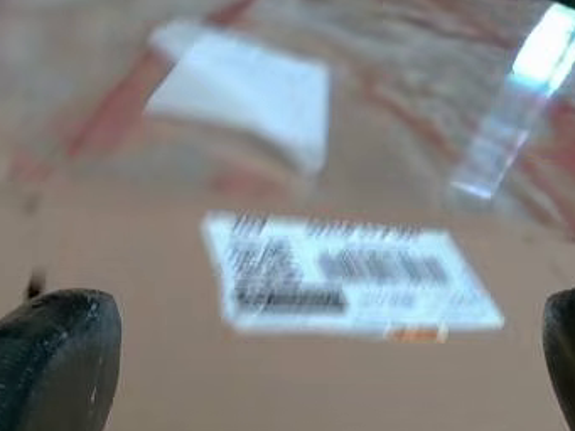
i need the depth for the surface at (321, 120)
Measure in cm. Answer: 36.0 cm.
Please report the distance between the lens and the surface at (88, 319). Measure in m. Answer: 0.087 m, roughly.
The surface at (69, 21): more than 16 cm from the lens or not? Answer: yep
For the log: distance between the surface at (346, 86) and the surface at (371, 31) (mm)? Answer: The distance is about 129 mm.
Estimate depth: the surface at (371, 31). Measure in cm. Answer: I'd say 52.7 cm.
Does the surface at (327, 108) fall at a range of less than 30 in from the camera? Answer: yep
